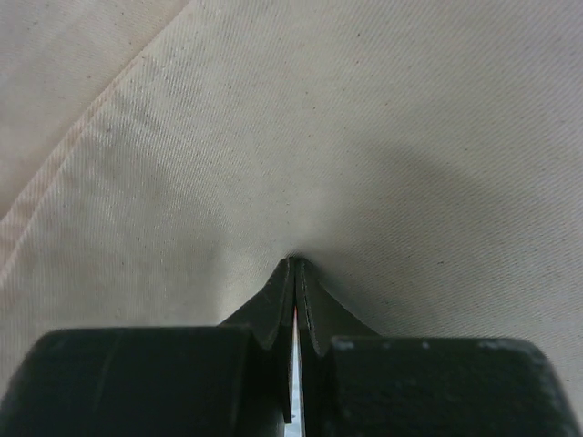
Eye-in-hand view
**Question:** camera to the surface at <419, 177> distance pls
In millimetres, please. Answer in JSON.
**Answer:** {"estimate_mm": 115}

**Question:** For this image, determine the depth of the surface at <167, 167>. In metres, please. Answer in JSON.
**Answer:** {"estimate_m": 0.131}

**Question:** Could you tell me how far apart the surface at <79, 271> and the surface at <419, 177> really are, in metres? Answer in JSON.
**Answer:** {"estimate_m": 0.146}

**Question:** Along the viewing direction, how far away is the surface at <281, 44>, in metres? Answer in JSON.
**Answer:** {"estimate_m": 0.104}

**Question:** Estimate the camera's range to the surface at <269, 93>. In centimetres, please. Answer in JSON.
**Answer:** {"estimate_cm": 11.2}

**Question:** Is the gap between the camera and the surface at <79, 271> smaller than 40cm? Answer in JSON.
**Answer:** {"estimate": true}

